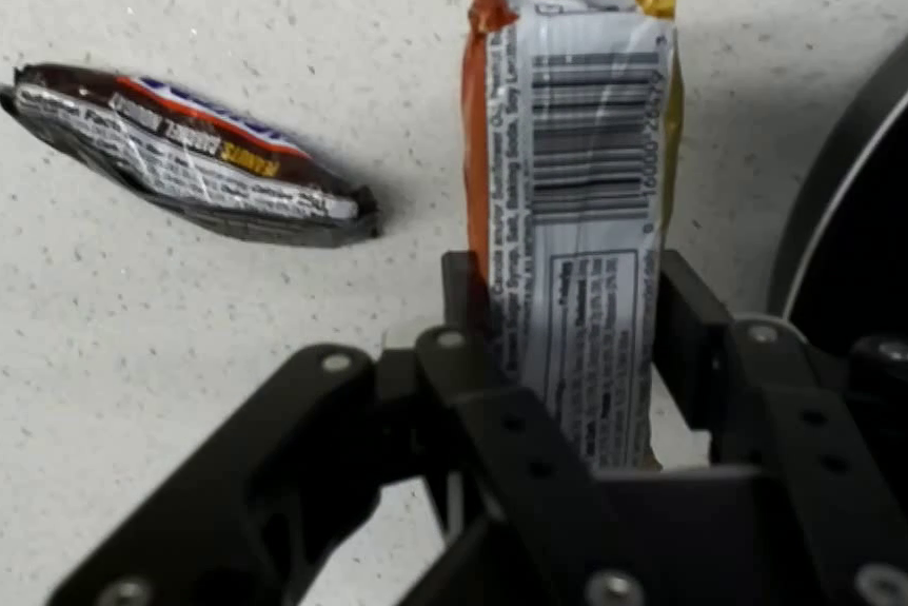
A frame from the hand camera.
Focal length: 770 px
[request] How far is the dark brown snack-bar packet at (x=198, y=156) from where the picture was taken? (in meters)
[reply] The dark brown snack-bar packet at (x=198, y=156) lies at roughly 0.244 meters from the camera.
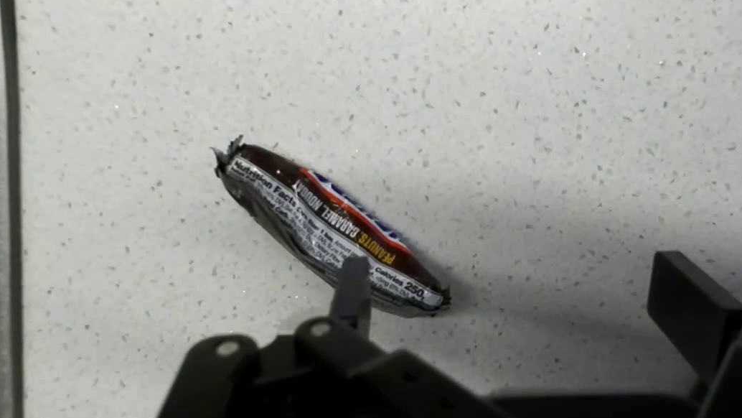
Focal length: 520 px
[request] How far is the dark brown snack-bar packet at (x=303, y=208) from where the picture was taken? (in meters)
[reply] The dark brown snack-bar packet at (x=303, y=208) lies at roughly 0.238 meters from the camera.
